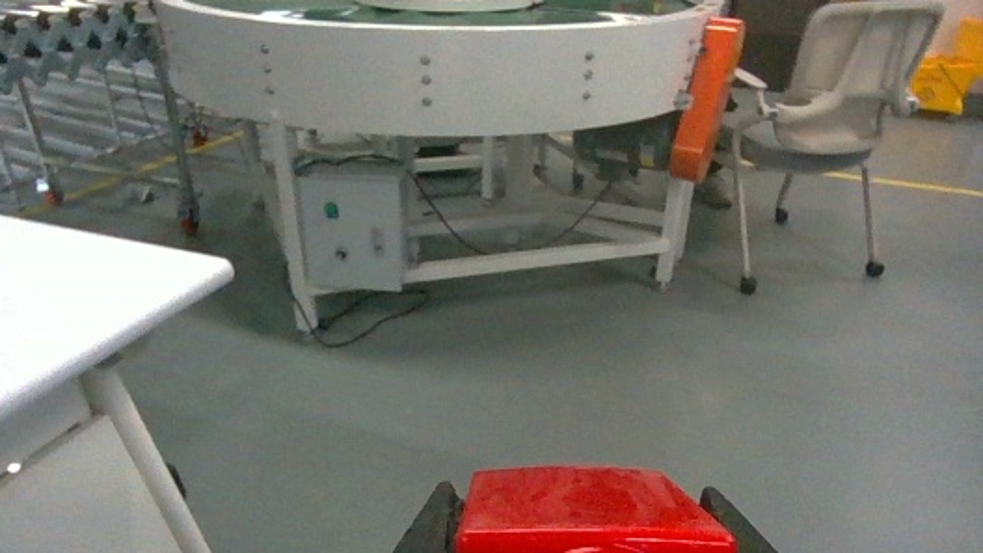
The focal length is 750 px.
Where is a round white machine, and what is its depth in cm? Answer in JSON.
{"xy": [291, 47], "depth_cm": 166.0}
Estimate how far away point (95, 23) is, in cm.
220.5
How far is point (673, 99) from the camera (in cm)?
197.1
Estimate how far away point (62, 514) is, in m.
0.77
